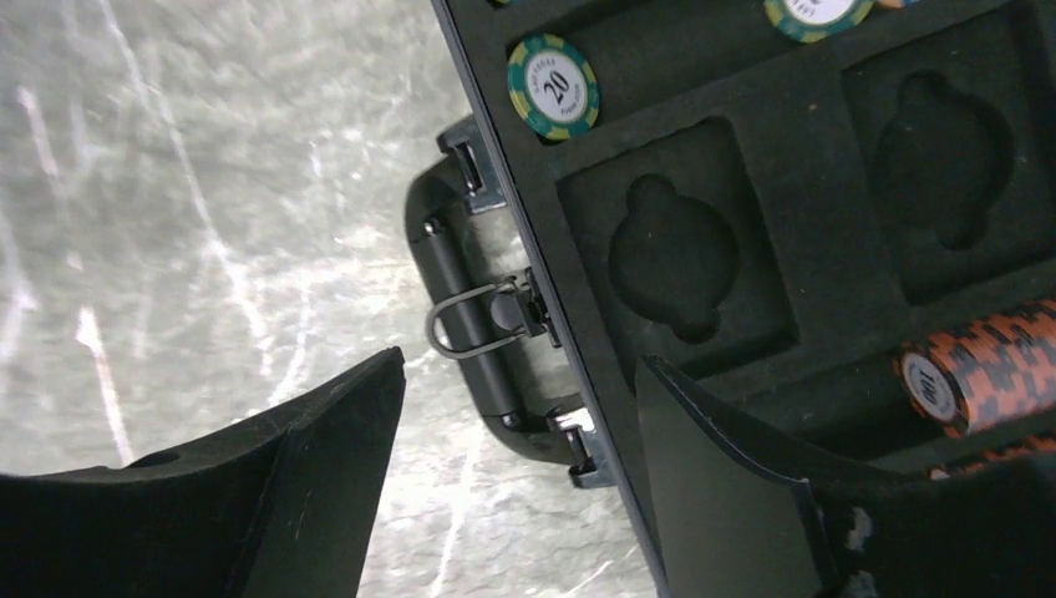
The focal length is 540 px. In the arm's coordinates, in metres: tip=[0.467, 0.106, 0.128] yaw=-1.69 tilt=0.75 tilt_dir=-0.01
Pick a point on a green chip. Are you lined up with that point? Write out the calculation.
Green chip: at (552, 81)
Where the gripper would land, going straight down: (542, 320)
Error right in the picture: about 0.004 m
Error up in the picture: about 0.091 m
Picture right, in the arm's axes = (cos(yaw), sin(yaw)) = (cos(-1.69), sin(-1.69)) = (-0.119, -0.993)
Picture up, in the arm's axes = (-sin(yaw), cos(yaw)) = (0.993, -0.119)
Move = error right * picture right + error up * picture up = 0.004 * (-0.119, -0.993) + 0.091 * (0.993, -0.119) = (0.090, -0.015) m
New position = tip + move = (0.467, 0.106) + (0.090, -0.015) = (0.557, 0.091) m
Length of the move = sqrt(0.090^2 + (-0.015)^2) = 0.091 m
Lined up (within 0.02 m)? 0.091 >= 0.02, so no
